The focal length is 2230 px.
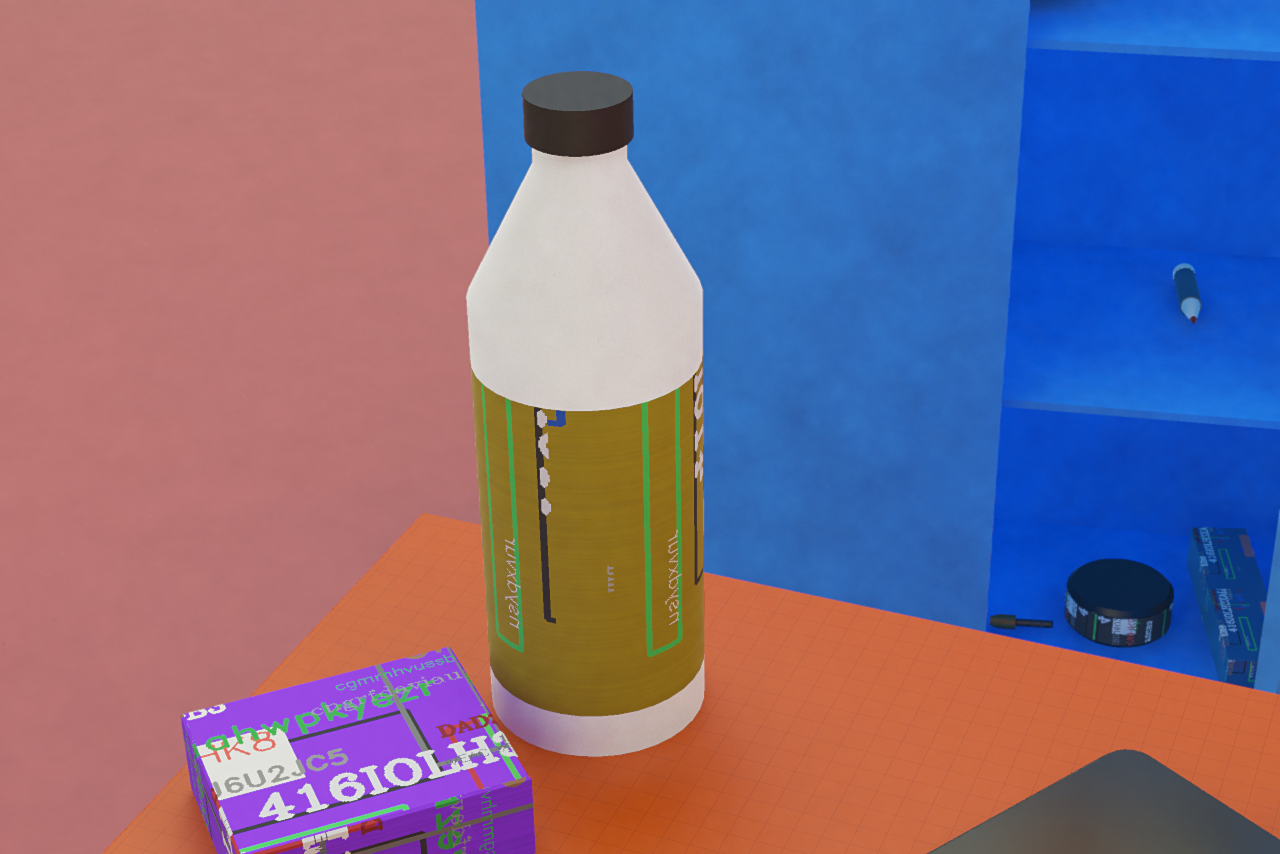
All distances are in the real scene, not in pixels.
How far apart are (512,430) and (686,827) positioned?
0.126 meters

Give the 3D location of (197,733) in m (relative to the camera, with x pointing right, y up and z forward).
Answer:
(-0.127, -0.088, 0.639)

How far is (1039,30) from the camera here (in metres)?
1.464

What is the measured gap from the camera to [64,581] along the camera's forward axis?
1.899 meters

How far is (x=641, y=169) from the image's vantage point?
1536 mm

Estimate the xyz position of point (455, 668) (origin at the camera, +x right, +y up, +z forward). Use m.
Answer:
(-0.055, -0.072, 0.664)

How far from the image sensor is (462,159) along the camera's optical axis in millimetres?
2689

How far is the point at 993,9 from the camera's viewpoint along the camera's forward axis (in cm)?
143.0

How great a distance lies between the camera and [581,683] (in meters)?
0.658

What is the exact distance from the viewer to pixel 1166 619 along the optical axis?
69.89 inches

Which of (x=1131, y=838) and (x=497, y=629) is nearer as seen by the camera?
(x=1131, y=838)

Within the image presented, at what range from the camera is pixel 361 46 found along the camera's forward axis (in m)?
3.042

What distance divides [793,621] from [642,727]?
0.274 feet

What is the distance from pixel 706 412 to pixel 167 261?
1.023 m

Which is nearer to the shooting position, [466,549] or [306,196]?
[466,549]

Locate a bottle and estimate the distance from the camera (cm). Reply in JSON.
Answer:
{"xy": [589, 439], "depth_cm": 61.7}

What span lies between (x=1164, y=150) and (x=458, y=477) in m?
0.697
